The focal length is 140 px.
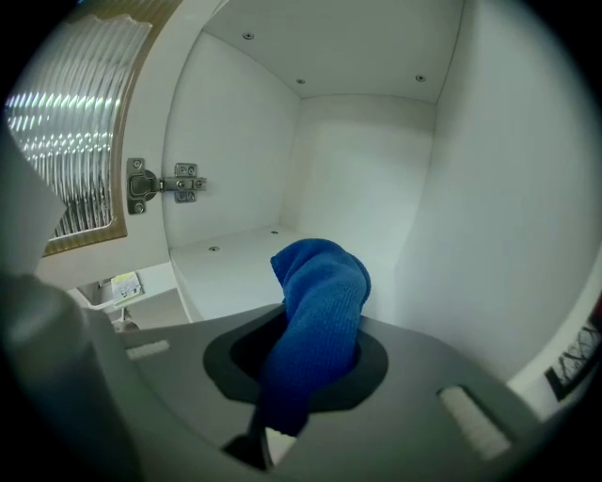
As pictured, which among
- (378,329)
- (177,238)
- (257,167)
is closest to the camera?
(378,329)

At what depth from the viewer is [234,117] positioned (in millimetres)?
163

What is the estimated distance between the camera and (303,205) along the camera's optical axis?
303mm

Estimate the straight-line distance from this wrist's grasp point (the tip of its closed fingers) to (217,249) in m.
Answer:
0.144

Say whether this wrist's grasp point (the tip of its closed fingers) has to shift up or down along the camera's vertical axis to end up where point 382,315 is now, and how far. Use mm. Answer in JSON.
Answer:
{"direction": "down", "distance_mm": 39}

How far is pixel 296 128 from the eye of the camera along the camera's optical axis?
0.267 m

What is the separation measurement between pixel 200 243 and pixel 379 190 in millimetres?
300

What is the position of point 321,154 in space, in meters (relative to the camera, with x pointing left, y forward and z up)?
(-0.040, 0.258, 0.162)

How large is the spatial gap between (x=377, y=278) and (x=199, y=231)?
0.283 meters

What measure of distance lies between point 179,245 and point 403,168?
363mm

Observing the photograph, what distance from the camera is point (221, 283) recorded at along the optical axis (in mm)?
133

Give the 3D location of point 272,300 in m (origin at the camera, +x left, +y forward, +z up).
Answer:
(0.028, 0.129, -0.061)

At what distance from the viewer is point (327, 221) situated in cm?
28.2

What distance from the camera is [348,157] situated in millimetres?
234

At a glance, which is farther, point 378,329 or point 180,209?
point 180,209

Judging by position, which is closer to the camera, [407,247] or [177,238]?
[177,238]

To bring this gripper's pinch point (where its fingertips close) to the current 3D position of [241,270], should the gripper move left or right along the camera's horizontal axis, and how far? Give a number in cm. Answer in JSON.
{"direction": "left", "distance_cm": 6.4}

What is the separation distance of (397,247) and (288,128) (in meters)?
0.312

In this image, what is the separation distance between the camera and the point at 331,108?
0.730 ft

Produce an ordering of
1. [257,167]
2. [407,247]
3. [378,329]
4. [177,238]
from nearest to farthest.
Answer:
[378,329], [177,238], [407,247], [257,167]

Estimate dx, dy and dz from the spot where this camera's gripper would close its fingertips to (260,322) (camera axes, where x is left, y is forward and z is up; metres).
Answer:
(0.016, -0.034, 0.005)

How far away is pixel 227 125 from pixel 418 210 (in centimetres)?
31.6

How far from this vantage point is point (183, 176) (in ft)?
0.459

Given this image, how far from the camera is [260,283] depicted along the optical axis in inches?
5.79

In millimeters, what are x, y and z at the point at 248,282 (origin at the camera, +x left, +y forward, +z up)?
(56, 144, -49)

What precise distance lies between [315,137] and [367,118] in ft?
0.348

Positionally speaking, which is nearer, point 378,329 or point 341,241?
point 378,329
